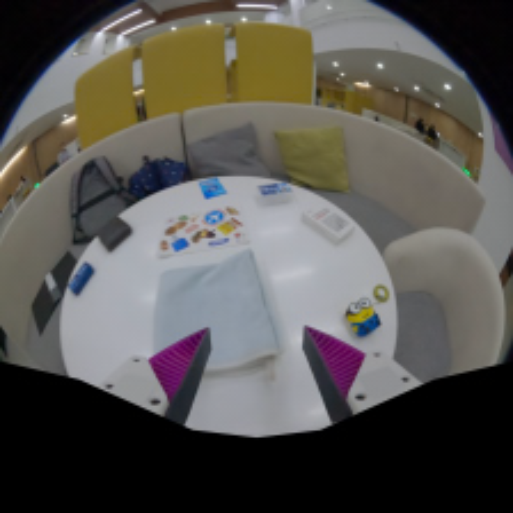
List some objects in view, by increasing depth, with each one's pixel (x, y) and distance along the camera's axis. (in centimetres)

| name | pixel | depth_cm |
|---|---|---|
| yellow minion toy | [362, 317] | 29.0 |
| light blue cloth | [225, 298] | 33.9 |
| green tape roll | [381, 291] | 35.0 |
| white box | [330, 223] | 45.7 |
| colorful sticker sheet | [221, 227] | 48.3 |
| blue and white box | [280, 193] | 53.0 |
| blue packet | [211, 188] | 61.4 |
| yellow green pillow | [312, 156] | 101.9 |
| gray pillow | [227, 152] | 102.2 |

